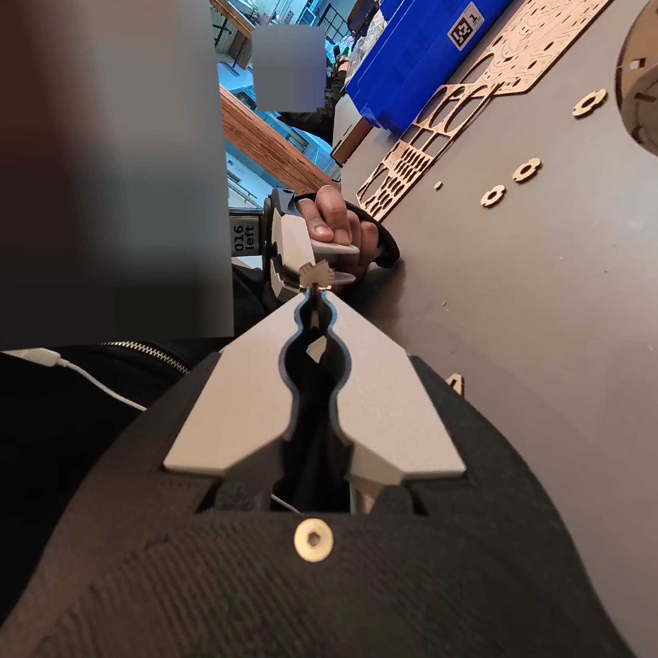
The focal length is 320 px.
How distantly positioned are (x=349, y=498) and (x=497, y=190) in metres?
0.239

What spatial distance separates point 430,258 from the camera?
264 millimetres

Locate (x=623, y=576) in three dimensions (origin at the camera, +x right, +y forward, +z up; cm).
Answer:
(8.6, 9.9, -7.3)

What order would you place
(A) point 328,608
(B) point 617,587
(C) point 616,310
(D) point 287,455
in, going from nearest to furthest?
(A) point 328,608
(D) point 287,455
(B) point 617,587
(C) point 616,310

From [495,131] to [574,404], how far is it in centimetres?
26.2

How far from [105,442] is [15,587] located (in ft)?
0.237

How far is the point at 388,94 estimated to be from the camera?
1.511 ft

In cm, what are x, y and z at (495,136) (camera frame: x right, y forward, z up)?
(14.4, 27.9, 16.8)

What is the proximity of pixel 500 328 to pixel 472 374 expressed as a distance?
0.096ft

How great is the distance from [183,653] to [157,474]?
0.030 meters

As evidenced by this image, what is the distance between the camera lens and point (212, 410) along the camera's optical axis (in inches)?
2.98

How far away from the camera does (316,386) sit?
30.6cm

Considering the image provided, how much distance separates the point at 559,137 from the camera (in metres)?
0.216

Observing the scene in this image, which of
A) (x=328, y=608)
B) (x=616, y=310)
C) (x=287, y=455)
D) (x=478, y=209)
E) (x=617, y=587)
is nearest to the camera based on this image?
(x=328, y=608)

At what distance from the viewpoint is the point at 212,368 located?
0.088 metres

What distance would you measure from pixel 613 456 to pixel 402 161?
41.9 cm

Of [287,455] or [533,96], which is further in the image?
[533,96]

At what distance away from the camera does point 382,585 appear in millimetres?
47

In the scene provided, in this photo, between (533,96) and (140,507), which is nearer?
(140,507)

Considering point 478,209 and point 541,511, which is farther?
point 478,209

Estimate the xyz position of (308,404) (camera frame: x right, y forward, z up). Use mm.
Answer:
(-20, 290, -69)

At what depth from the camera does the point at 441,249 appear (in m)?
0.260

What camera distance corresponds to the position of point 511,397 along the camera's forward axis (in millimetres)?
152
